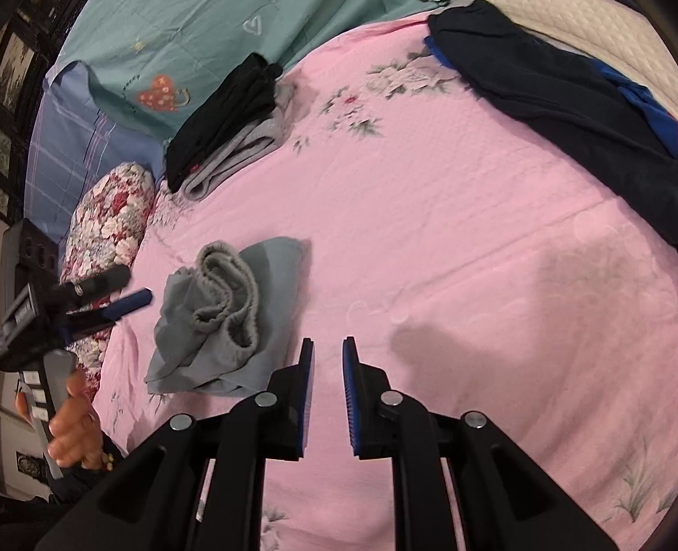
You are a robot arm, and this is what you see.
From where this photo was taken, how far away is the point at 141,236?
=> 619mm.
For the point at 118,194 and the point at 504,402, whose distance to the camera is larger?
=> The point at 118,194.
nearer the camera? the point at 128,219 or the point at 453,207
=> The point at 453,207.
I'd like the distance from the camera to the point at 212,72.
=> 479mm.
